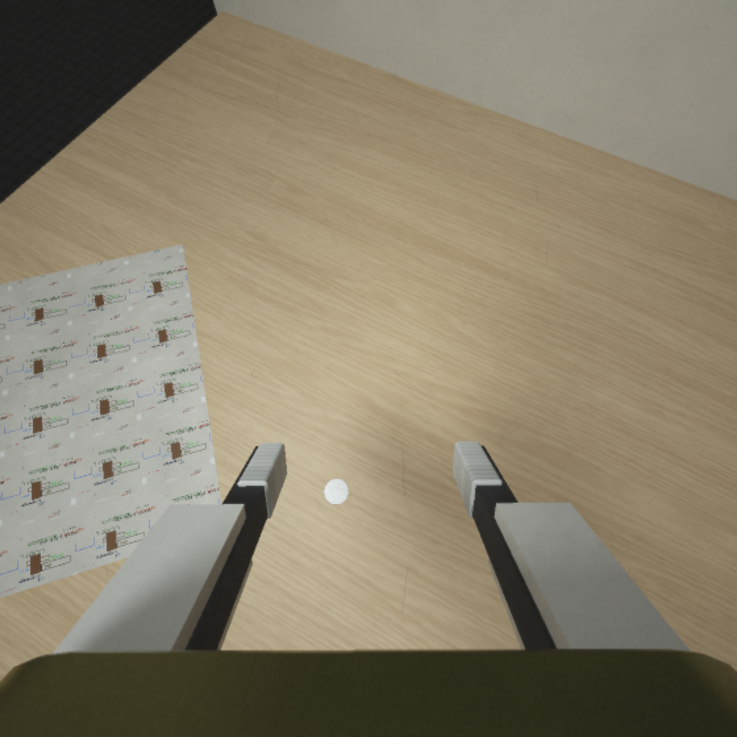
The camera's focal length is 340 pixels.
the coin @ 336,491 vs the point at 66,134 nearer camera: The coin @ 336,491.
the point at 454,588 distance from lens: 0.273 m.
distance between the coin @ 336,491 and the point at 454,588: 0.122 m.
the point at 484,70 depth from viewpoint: 0.424 m.
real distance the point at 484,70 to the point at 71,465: 0.622 m.
